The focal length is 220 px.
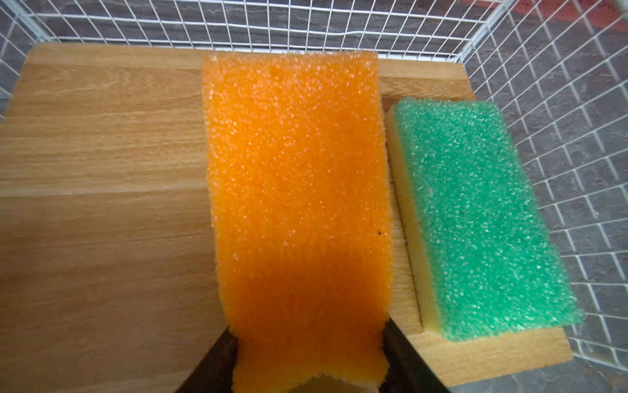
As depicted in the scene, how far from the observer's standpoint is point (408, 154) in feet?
0.39

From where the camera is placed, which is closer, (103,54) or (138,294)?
(138,294)

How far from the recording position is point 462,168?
0.388 ft

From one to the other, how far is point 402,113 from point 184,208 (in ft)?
0.42

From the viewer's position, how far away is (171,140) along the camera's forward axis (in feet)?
0.40

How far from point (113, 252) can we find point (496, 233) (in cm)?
18.5

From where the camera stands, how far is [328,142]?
79 millimetres

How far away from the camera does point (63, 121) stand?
119mm

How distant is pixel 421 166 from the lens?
4.53 inches

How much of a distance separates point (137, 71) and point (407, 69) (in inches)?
7.20

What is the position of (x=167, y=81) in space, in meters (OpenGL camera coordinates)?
(-0.088, 0.065, -0.135)

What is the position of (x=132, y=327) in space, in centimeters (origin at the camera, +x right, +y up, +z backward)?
(-7.7, -5.3, -9.4)

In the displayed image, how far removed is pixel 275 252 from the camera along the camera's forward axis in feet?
0.25

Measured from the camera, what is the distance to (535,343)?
115mm

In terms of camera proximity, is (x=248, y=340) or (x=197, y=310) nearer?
(x=248, y=340)

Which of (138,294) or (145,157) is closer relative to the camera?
(138,294)

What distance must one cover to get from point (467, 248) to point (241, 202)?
0.10m
